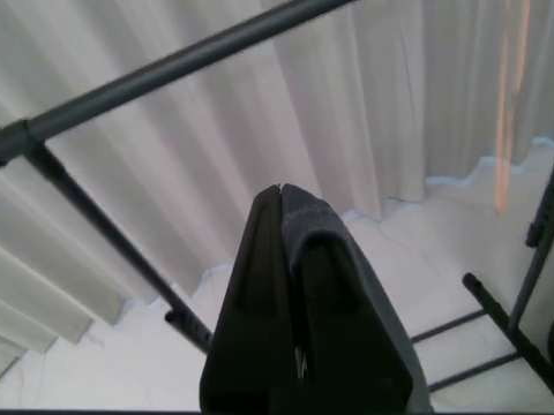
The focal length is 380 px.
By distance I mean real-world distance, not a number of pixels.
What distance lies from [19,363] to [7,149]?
5.452 feet

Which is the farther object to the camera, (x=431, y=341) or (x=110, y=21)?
(x=431, y=341)

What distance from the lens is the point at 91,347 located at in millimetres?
1499

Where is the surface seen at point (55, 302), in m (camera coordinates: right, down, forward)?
(-0.872, 0.376, 1.412)

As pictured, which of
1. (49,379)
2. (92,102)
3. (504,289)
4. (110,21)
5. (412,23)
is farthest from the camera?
(49,379)

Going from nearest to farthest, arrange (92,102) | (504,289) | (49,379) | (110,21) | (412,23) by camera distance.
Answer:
(92,102), (110,21), (412,23), (504,289), (49,379)

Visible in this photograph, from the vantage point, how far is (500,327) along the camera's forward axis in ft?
3.806

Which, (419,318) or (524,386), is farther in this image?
(419,318)

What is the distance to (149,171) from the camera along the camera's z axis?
116.6 centimetres

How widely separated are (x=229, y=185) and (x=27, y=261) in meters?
0.735

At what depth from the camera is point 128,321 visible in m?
1.534

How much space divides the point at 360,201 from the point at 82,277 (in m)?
1.124

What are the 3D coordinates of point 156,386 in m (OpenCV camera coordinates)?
(-0.440, 0.656, 1.331)

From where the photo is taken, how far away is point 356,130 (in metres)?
1.238

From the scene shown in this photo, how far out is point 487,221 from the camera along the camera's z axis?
1.420 m

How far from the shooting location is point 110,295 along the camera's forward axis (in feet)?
4.977

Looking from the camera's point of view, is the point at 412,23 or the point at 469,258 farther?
the point at 469,258

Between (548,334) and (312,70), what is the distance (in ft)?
3.275

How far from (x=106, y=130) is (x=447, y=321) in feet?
3.909

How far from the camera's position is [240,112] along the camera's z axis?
3.639 ft

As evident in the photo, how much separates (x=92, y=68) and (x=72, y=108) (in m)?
0.719

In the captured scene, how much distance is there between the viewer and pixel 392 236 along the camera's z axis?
1.478 meters

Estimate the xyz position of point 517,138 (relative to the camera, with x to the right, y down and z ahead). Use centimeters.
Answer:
(89.5, -25.7, 146.0)
